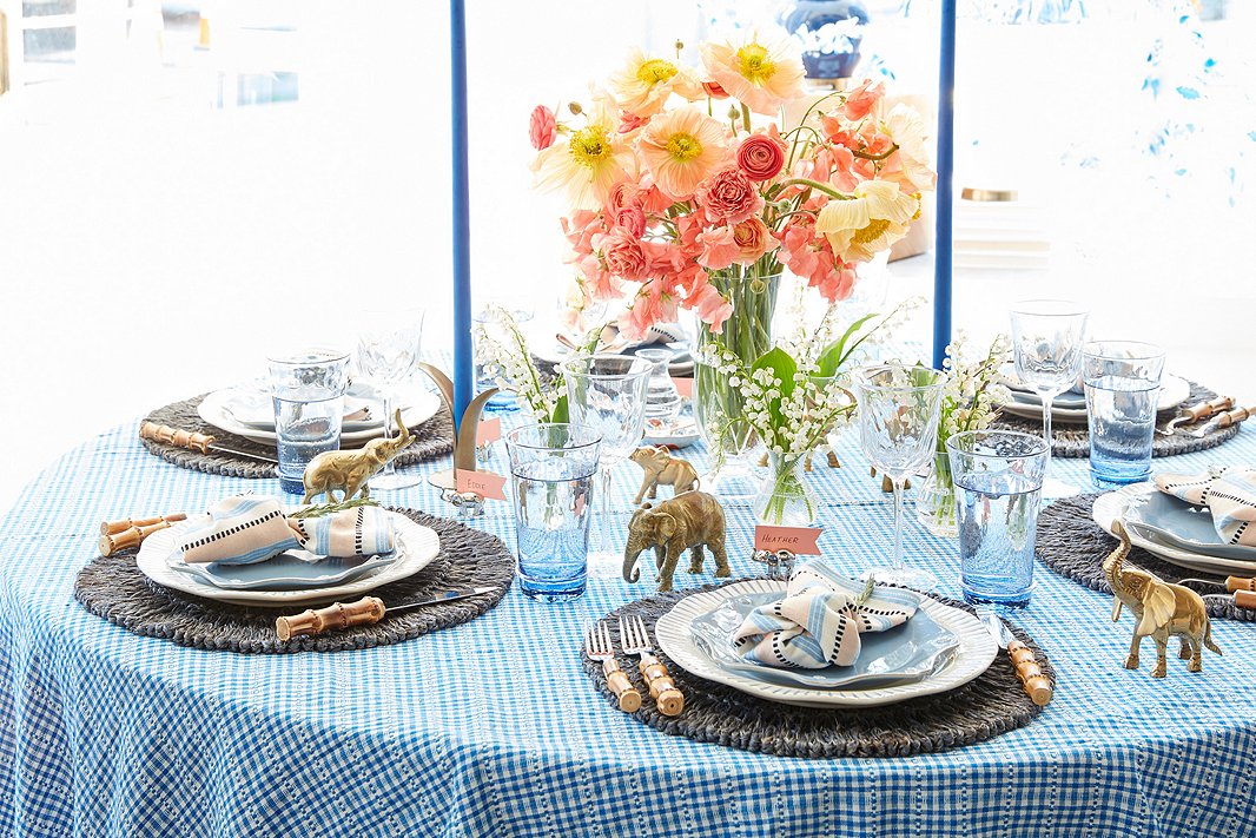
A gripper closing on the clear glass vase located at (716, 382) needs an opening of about 8 cm.
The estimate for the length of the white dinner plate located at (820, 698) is 28 cm.
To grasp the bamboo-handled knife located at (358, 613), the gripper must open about 2 cm.
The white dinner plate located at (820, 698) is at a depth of 182 cm.
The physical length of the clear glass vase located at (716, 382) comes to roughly 23 cm.
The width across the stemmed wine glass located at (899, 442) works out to 7 cm.
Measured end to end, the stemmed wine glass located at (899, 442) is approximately 20 cm.
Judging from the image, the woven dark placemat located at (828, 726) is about 35 cm long.
